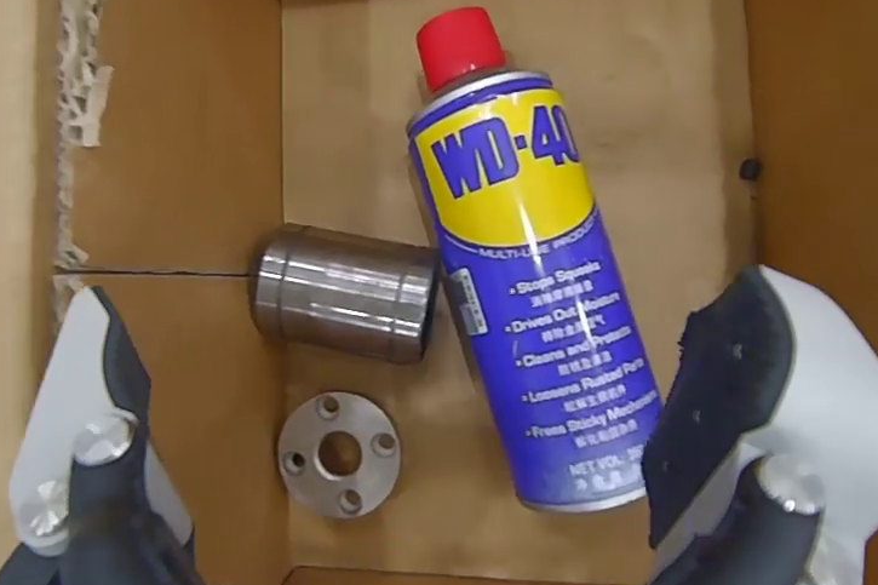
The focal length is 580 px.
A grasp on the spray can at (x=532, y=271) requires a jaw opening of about 6.3 cm.
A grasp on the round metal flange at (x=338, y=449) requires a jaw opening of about 5.5 cm.
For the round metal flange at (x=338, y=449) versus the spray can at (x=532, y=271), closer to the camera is the spray can.
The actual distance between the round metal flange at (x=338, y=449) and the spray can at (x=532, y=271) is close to 12.7 cm.
